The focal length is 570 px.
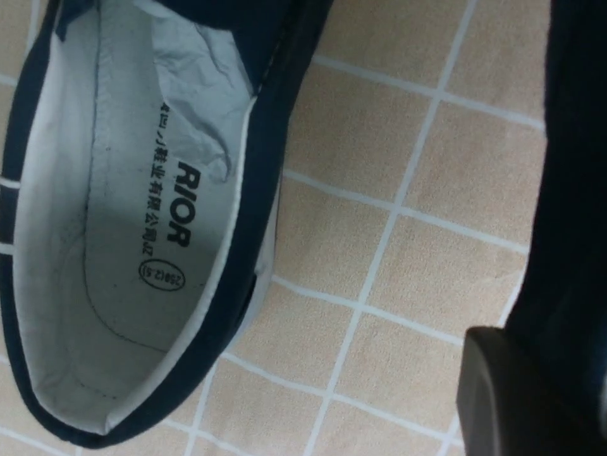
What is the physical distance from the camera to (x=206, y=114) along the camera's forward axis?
0.198 m

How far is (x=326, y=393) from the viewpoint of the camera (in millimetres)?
230

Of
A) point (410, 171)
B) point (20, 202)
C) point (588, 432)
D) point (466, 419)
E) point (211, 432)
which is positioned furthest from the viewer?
point (211, 432)

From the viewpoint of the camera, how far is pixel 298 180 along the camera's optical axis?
206mm

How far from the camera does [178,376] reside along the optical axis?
0.161 m

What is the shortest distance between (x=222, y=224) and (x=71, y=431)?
0.280 feet

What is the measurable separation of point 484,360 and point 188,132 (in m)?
0.134

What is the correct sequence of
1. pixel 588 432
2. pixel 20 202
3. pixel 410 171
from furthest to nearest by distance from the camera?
pixel 410 171 → pixel 20 202 → pixel 588 432

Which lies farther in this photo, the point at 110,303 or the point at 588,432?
the point at 110,303

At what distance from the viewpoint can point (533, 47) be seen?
0.184 metres

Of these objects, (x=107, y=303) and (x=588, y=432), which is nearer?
(x=588, y=432)

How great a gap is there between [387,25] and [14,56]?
0.138 meters

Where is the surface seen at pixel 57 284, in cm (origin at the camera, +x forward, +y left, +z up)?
(18.7, 8.2, -1.9)

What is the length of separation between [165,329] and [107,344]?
0.072ft

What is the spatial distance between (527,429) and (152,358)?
0.499 feet

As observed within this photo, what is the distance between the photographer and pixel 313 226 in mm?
210

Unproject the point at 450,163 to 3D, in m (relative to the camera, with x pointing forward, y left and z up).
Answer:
(0.197, -0.049, 0.022)

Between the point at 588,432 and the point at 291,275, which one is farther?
the point at 291,275

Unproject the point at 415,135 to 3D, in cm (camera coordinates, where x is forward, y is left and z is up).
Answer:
(19.7, -3.8, 3.1)

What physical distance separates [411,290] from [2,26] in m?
0.181

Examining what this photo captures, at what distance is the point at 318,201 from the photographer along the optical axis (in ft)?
0.680

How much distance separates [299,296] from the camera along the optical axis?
8.63 inches

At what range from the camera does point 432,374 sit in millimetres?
220
